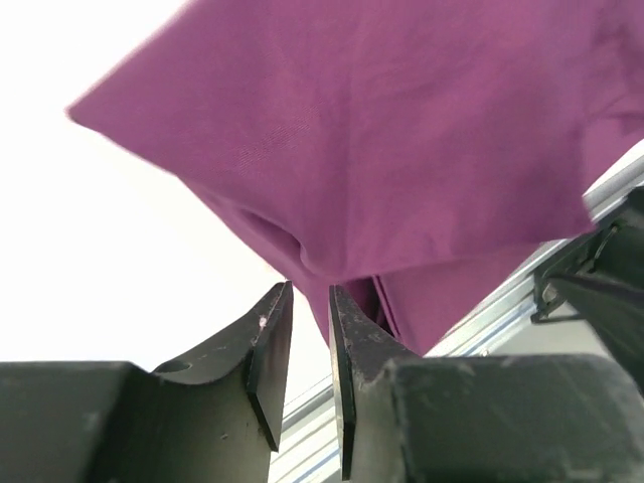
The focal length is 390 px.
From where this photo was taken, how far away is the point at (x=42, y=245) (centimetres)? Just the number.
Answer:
18.9
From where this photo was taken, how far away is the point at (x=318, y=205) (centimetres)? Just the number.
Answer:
19.2
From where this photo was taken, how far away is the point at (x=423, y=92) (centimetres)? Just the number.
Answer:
20.5
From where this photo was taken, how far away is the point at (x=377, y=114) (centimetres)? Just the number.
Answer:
19.7
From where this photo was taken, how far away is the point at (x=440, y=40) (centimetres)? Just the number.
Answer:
20.0
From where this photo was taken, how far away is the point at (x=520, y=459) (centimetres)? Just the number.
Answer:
2.9
